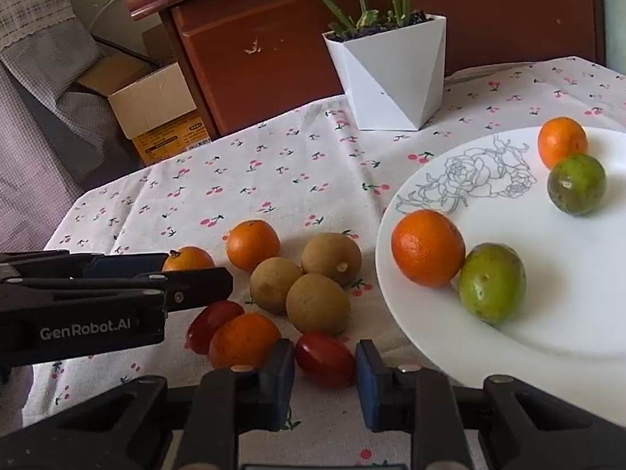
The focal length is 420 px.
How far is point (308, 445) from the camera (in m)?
0.15
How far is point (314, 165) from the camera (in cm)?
31.9
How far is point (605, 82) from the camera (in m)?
0.31
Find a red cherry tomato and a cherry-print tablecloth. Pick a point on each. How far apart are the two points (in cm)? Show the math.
Red cherry tomato: at (325, 360), depth ≈ 15.8 cm
Cherry-print tablecloth: at (271, 187), depth ≈ 30.8 cm
Offset across the image ≈ 9.6 cm
Depth offset = 30.8 - 15.8 = 15.0 cm
Total distance = √(offset across the image² + depth offset²) = √(9.6² + 15.0²) = 17.8 cm
